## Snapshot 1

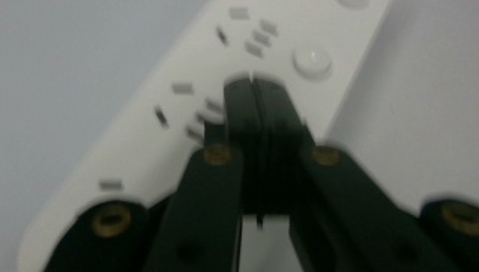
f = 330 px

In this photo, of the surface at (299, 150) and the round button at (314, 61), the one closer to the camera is the surface at (299, 150).
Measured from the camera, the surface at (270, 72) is 126 mm away.
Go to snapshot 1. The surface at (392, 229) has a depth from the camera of 58 mm.
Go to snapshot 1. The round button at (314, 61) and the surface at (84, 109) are 107 mm apart.
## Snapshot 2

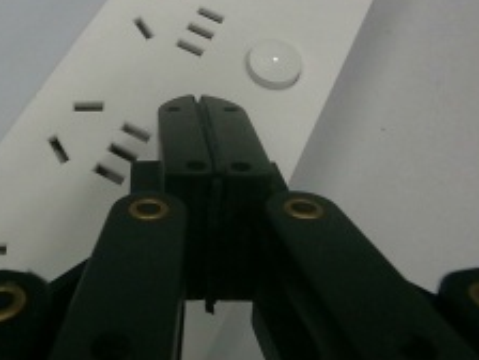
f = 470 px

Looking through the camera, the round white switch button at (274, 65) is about 128 mm away.
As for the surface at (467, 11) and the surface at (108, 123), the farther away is the surface at (467, 11).
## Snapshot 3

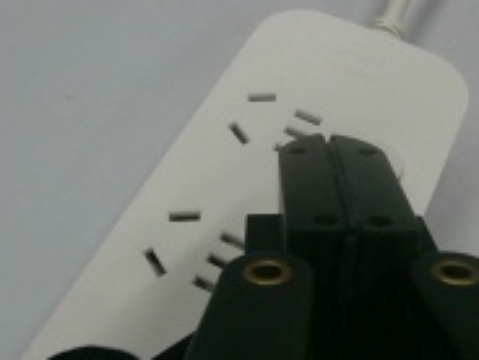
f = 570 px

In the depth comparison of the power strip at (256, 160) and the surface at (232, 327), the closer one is the surface at (232, 327).
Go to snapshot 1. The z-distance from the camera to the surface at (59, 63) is 161 mm.
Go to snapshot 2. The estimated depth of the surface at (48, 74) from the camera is 151 mm.
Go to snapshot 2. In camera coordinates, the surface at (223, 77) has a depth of 126 mm.
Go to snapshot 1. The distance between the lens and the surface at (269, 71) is 126 mm.
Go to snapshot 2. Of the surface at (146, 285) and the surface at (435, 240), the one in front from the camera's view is the surface at (146, 285).
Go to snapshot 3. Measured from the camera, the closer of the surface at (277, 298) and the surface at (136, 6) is the surface at (277, 298).
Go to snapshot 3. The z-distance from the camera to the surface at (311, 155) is 110 mm.
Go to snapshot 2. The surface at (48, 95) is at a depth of 116 mm.
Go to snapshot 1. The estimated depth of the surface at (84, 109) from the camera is 151 mm.
